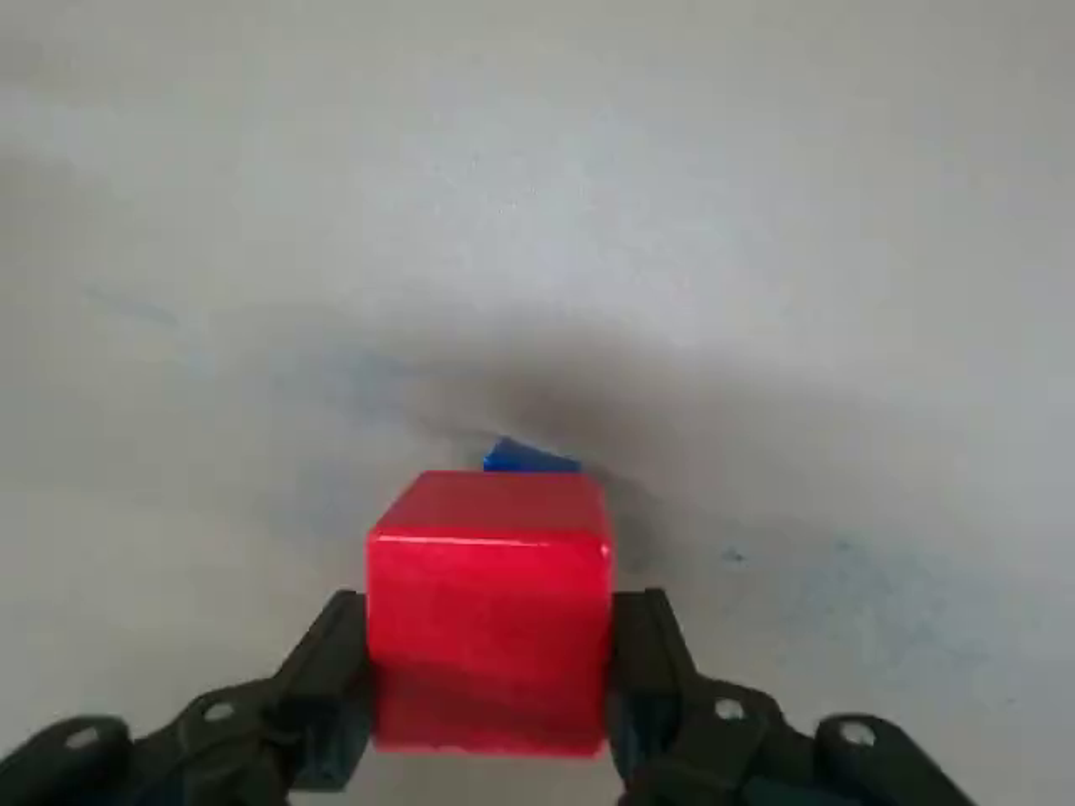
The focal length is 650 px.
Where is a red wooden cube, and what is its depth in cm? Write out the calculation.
Pixel: (487, 608)
Opposite edges: (368, 610), (610, 615)
Apparent size = sqrt((610 - 368)^2 + (615 - 610)^2) = 242 px
Actual size ≈ 4.4 cm
Distance = focal length * actual size / apparent size = 650 * 4.4 / 242 = 11.8 cm
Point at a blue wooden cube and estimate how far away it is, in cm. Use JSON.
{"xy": [528, 459], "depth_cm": 22.5}
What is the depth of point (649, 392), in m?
0.229
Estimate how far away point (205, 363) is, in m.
0.235
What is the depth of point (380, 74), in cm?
21.8
